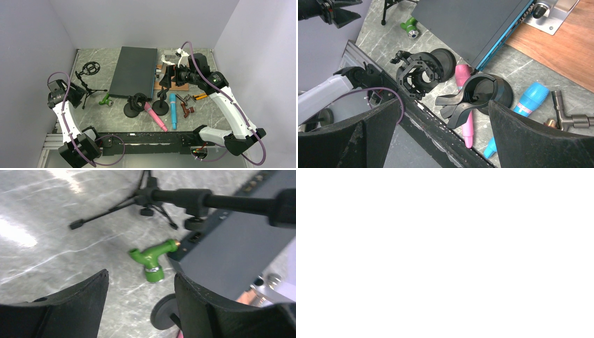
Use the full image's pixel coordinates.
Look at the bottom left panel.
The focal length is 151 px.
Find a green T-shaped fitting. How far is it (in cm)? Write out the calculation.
Location: (151, 256)
Edges: (153, 246), (162, 279)
Size in pixels = √((162 − 153)² + (279 − 246)²) = 34 px
Real size ≈ 6.9 cm
Distance from the camera = focal length × real size ÷ size in pixels = 151 × 6.9 ÷ 34 = 30.6 cm
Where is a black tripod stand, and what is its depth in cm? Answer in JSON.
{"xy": [150, 194], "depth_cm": 19.3}
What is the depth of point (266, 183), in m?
0.338
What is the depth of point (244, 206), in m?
0.103
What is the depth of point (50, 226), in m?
0.213
